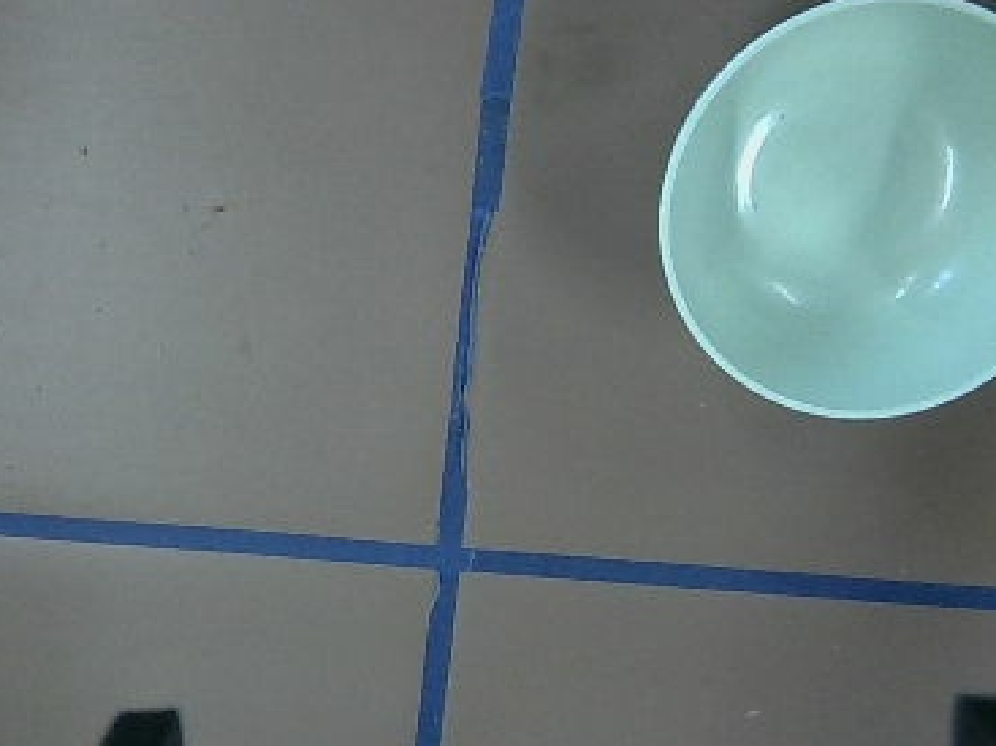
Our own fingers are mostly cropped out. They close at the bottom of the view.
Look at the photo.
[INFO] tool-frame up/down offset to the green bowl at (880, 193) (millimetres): up 55
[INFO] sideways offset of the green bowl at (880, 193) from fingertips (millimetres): right 131
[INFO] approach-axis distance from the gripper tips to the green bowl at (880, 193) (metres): 0.29
